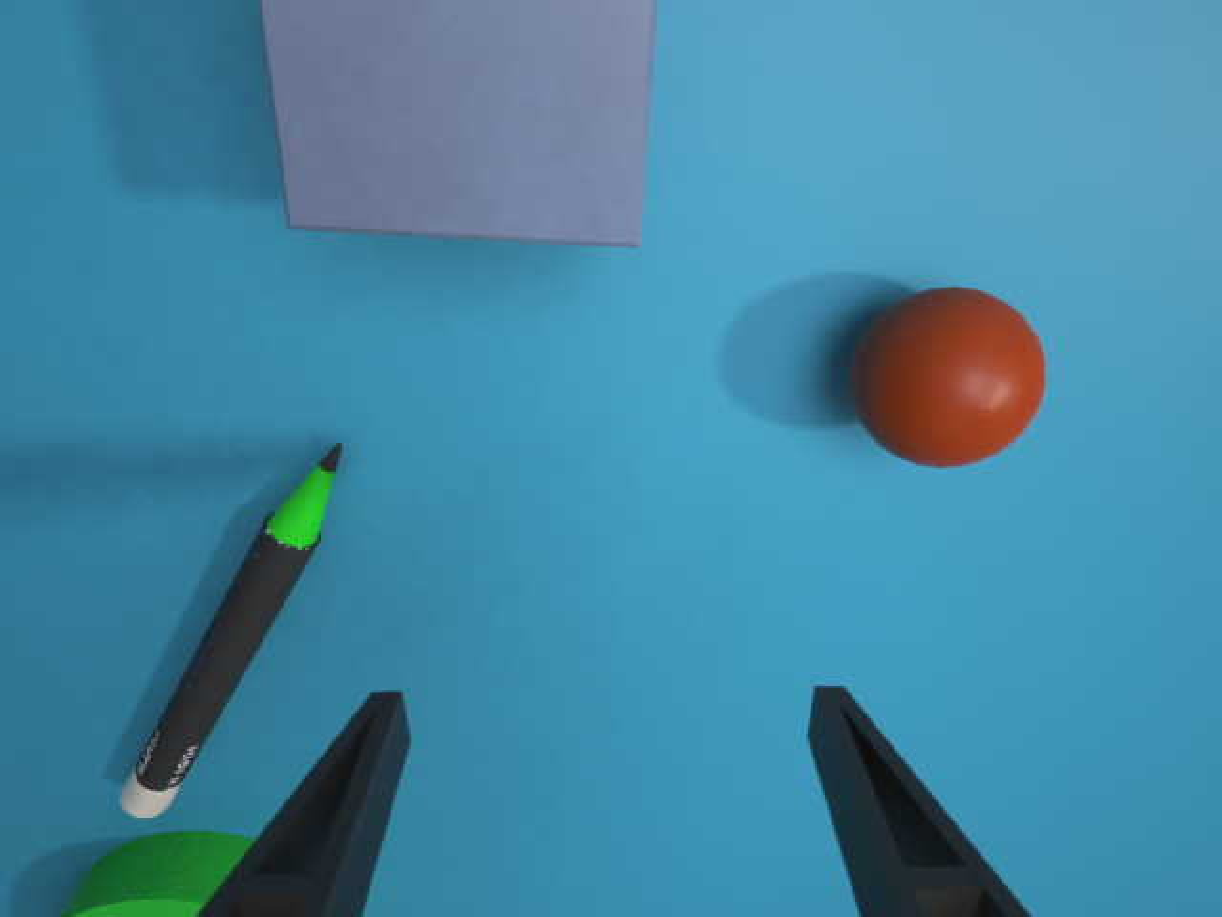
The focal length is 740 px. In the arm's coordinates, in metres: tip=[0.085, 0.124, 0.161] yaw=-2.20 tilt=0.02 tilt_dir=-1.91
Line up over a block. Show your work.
Block: at (463, 117)
Spot straight below the gripper: (599, 432)
Error right in the picture ≈ -0.020 m
Error up in the picture ≈ 0.075 m
Picture right, in the arm's axes = (cos(yaw), sin(yaw)) = (cos(-2.20), sin(-2.20)) = (-0.589, -0.808)
Picture up, in the arm's axes = (-sin(yaw), cos(yaw)) = (0.808, -0.589)
Move = error right * picture right + error up * picture up = -0.020 * (-0.589, -0.808) + 0.075 * (0.808, -0.589) = (0.072, -0.028) m
Target = tip + move = (0.085, 0.124) + (0.072, -0.028) = (0.157, 0.096) m
Length of the move = sqrt(0.072^2 + (-0.028)^2) = 0.077 m
Lined up to begin with (within 0.02 m)? 0.077 >= 0.02, so no
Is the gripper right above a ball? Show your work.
Ball: at (948, 377)
Spot straight below the gripper: (599, 432)
Error right in the picture ≈ 0.069 m
Error up in the picture ≈ 0.026 m
Picture right, in the arm's axes = (cos(yaw), sin(yaw)) = (cos(-2.20), sin(-2.20)) = (-0.589, -0.808)
Picture up, in the arm's axes = (-sin(yaw), cos(yaw)) = (0.808, -0.589)
Move = error right * picture right + error up * picture up = 0.069 * (-0.589, -0.808) + 0.026 * (0.808, -0.589) = (-0.020, -0.071) m
Target = tip + move = (0.085, 0.124) + (-0.020, -0.071) = (0.065, 0.053) m
Length of the move = sqrt((-0.020)^2 + (-0.071)^2) = 0.074 m
Lined up (within 0.02 m)? 0.074 >= 0.02, so no
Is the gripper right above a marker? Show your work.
Marker: at (230, 642)
Spot straight below the gripper: (599, 432)
Error right in the picture ≈ -0.100 m
Error up in the picture ≈ -0.054 m
Picture right, in the arm's axes = (cos(yaw), sin(yaw)) = (cos(-2.20), sin(-2.20)) = (-0.589, -0.808)
Picture up, in the arm's axes = (-sin(yaw), cos(yaw)) = (0.808, -0.589)
Move = error right * picture right + error up * picture up = -0.100 * (-0.589, -0.808) + (-0.054) * (0.808, -0.589) = (0.015, 0.113) m
Target = tip + move = (0.085, 0.124) + (0.015, 0.113) = (0.100, 0.237) m
Length of the move = sqrt(0.015^2 + 0.113^2) = 0.114 m
Lined up (within 0.02 m)? 0.114 >= 0.02, so no
